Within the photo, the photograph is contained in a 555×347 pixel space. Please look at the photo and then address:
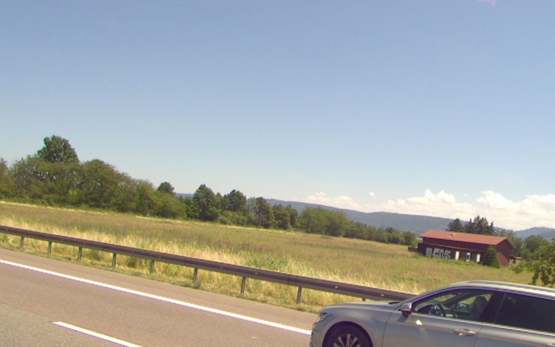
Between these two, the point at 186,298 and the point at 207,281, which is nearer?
the point at 186,298

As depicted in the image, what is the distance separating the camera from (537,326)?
5.71 metres

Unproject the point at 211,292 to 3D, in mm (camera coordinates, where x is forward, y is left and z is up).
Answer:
(15591, 1878, -3231)

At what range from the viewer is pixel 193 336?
8328mm

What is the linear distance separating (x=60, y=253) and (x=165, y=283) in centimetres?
999

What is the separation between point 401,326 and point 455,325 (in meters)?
0.67

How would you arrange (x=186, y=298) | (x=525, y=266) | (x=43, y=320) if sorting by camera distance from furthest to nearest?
(x=525, y=266) → (x=186, y=298) → (x=43, y=320)

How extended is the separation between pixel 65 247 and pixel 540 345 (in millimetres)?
22826

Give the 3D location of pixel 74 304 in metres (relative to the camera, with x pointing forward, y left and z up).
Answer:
(10.38, 3.72, -2.34)

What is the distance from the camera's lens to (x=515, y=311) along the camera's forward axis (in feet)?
22.5

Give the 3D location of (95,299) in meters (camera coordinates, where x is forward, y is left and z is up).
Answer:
(11.29, 3.65, -2.46)

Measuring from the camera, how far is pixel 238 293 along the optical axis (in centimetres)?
1653

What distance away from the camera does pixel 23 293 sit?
11.0 metres

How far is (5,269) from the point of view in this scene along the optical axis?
15143 mm

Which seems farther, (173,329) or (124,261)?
(124,261)

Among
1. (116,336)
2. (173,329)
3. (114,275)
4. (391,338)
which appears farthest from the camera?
(114,275)

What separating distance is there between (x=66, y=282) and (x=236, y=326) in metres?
5.86

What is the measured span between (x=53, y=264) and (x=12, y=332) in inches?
489

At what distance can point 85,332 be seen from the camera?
7707mm

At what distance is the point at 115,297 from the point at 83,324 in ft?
12.4

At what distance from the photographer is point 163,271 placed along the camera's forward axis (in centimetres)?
2074

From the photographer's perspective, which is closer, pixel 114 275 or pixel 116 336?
pixel 116 336

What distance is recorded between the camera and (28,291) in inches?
448
